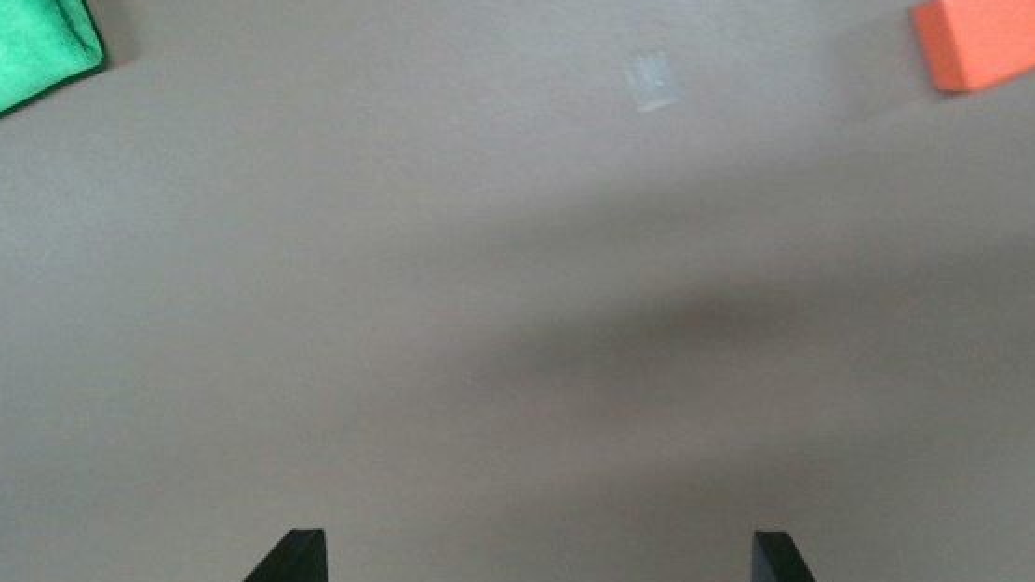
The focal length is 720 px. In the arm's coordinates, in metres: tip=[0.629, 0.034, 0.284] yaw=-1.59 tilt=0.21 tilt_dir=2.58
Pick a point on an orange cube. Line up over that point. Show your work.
Orange cube: at (987, 30)
Spot straight below the gripper: (621, 250)
Error right in the picture ~ 0.183 m
Error up in the picture ~ 0.122 m
Picture right, in the arm's axes = (cos(yaw), sin(yaw)) = (cos(-1.59), sin(-1.59)) = (-0.019, -1.000)
Picture up, in the arm's axes = (-sin(yaw), cos(yaw)) = (1.000, -0.019)
Move = error right * picture right + error up * picture up = 0.183 * (-0.019, -1.000) + 0.122 * (1.000, -0.019) = (0.119, -0.185) m
Goal = tip + move = (0.629, 0.034) + (0.119, -0.185) = (0.748, -0.151) m
Length of the move = sqrt(0.119**2 + (-0.185)**2) = 0.220 m
Lined up already (within 0.02 m)? 0.220 >= 0.02, so no
